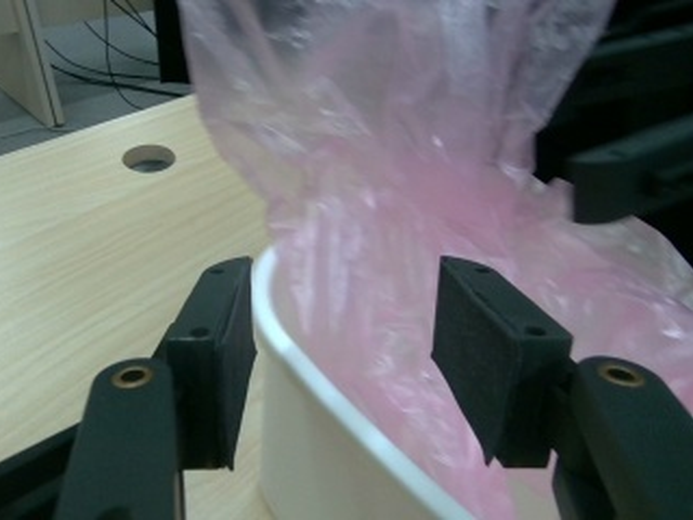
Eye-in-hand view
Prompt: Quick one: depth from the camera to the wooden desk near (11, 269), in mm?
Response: 317 mm

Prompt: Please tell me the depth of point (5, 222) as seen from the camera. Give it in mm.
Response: 348 mm

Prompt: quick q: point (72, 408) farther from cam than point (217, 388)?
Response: yep

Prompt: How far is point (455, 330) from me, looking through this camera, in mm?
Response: 95 mm

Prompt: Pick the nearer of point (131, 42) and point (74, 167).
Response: point (74, 167)

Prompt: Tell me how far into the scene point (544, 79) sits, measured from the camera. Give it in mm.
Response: 170 mm

